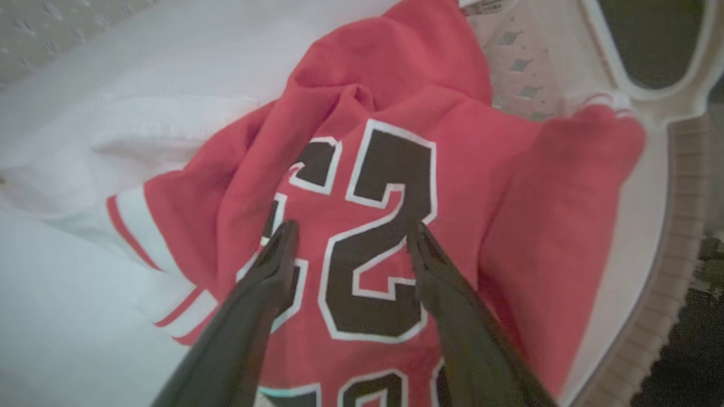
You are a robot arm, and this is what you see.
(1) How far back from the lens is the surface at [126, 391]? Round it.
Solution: The depth at the surface at [126, 391] is 13 cm.
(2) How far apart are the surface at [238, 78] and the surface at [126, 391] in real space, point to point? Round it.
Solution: The Euclidean distance from the surface at [238, 78] to the surface at [126, 391] measures 17 cm.
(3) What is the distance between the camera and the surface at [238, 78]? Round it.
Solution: The depth at the surface at [238, 78] is 14 cm.
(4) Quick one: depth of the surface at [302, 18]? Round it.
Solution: The photo places the surface at [302, 18] at a depth of 15 cm.
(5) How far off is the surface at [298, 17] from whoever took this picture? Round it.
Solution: The surface at [298, 17] lies at roughly 15 cm from the camera.
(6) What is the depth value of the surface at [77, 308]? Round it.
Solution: As far as I can tell, the surface at [77, 308] is 12 cm from the camera.
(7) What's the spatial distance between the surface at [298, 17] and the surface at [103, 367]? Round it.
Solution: Measured point to point, the surface at [298, 17] and the surface at [103, 367] are 20 cm apart.
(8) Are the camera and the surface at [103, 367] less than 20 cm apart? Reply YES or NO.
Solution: YES
